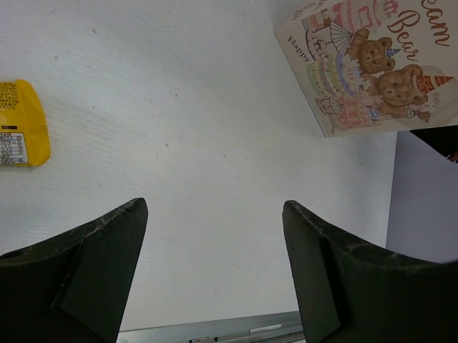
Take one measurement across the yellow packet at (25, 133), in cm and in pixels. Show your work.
Actual span ≈ 6.5 cm
Opposite edges: (25, 81), (25, 166)
Span in the image = 166 - 81 = 85 px
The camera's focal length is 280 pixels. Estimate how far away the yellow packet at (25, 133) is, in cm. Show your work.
Distance = focal length × actual span / span in the image = 280 × 6.5 / 85 = 21.4 cm
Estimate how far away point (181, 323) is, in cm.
31.4
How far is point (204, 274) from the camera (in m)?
0.33
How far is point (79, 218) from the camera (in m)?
0.24
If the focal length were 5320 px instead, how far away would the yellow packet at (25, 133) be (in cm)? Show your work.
Distance = focal length × actual span / span in the image = 5320 × 6.5 / 85 = 406.8 cm
